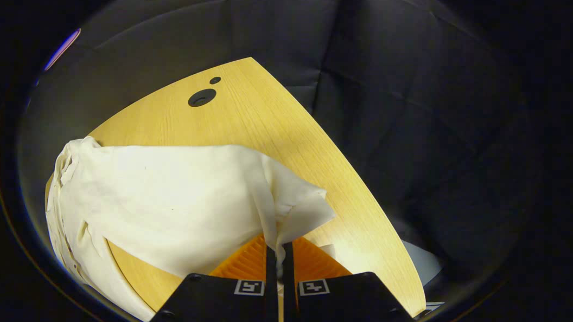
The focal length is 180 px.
Give me the range from the camera to the spot at (178, 76). 12.1 inches.
Can you tell how far the spot at (189, 53) is from the camera? 10.6 inches.
Estimate depth: the spot at (226, 244). 4.8 inches.
